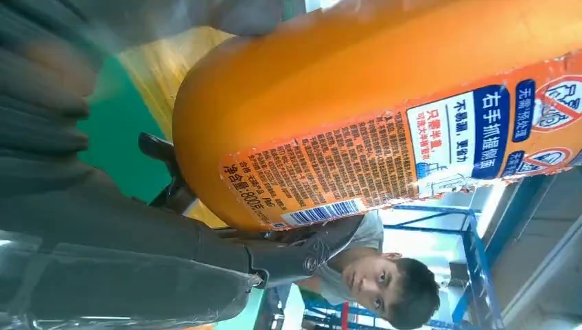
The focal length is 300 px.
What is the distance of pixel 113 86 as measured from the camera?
31.6cm

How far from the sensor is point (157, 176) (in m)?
0.388

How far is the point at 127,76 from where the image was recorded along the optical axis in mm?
332

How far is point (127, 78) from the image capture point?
0.333 metres

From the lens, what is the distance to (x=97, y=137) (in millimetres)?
301

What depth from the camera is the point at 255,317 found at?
0.709m

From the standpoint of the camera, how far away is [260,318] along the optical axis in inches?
29.03

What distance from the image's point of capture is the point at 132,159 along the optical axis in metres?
0.347
